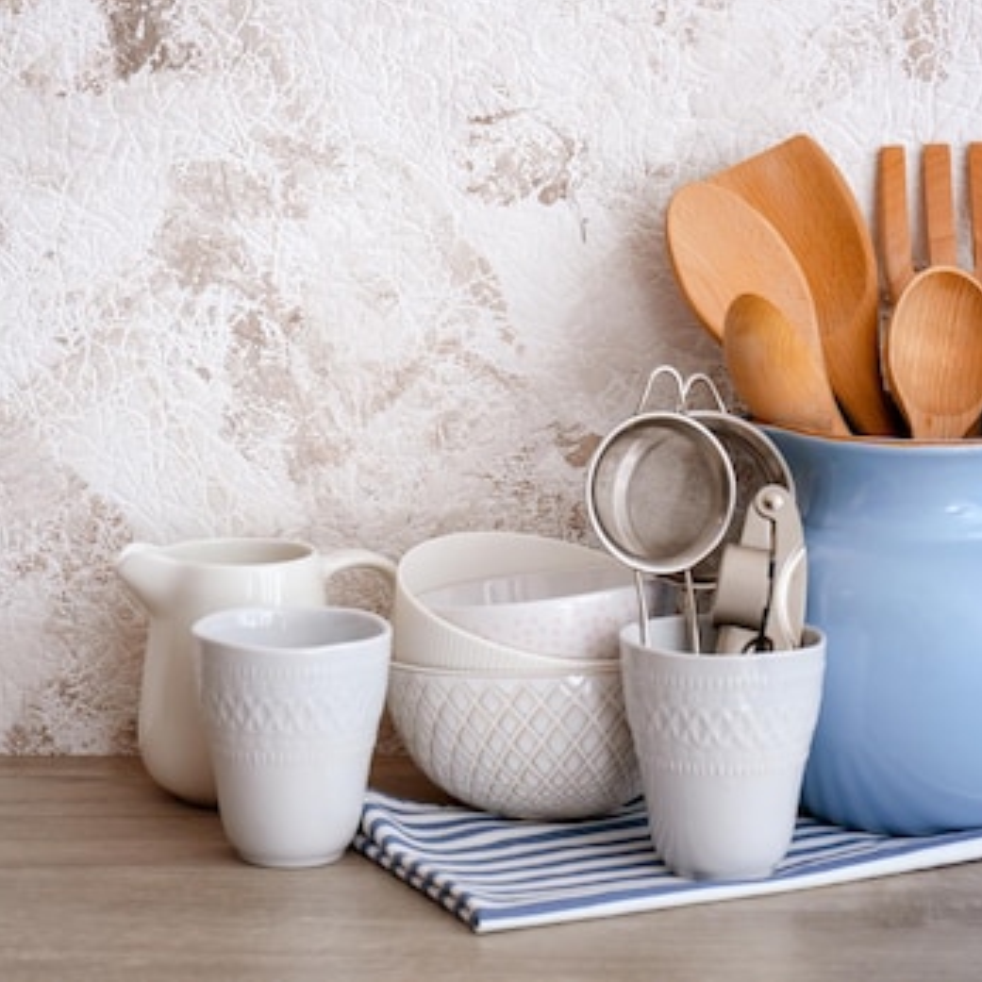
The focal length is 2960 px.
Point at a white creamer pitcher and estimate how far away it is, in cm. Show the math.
Position in the image: (196, 598)
Opposite edges: (142, 759), (264, 541)
Size in the image = sqrt((264 - 142)^2 + (759 - 541)^2) = 250 px
True size: about 11.5 cm
Distance = focal length * true size / size in the image = 2960 * 11.5 / 250 = 136.2 cm
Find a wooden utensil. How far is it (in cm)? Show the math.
Position in the image: (824, 264)
Opposite edges: (782, 142), (887, 434)
Size in the image = sqrt((887 - 782)^2 + (434 - 142)^2) = 310 px
True size: about 14.8 cm
Distance = focal length * true size / size in the image = 2960 * 14.8 / 310 = 141.3 cm
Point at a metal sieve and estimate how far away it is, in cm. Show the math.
Position in the image: (660, 496)
Opposite edges: (657, 369), (691, 649)
Size in the image = sqrt((691 - 657)^2 + (649 - 369)^2) = 282 px
True size: about 12.6 cm
Distance = focal length * true size / size in the image = 2960 * 12.6 / 282 = 132.3 cm
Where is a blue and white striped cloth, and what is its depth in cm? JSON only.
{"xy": [632, 870], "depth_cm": 128.1}
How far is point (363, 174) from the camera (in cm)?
144.3
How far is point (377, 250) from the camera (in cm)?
144.7
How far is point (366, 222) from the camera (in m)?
1.45
